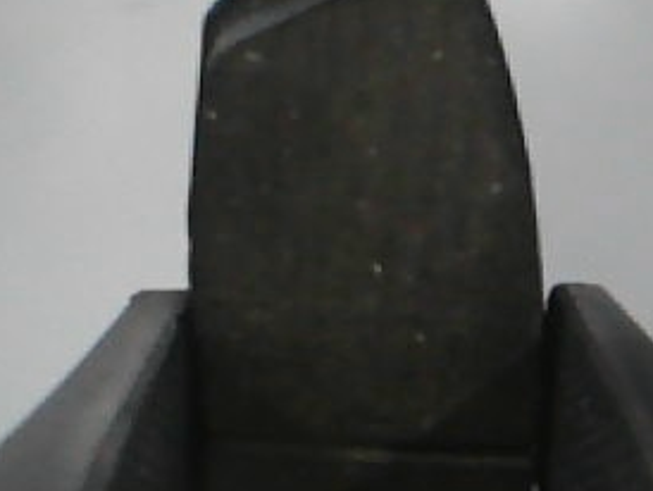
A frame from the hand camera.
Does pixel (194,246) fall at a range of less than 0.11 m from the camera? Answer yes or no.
No.
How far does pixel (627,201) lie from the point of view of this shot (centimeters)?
200.6 cm.
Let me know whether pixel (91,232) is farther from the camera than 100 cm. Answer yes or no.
Yes.
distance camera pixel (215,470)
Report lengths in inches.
5.6 in.
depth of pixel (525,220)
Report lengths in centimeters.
15.0 cm.
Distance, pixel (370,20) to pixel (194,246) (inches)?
1.5 in.
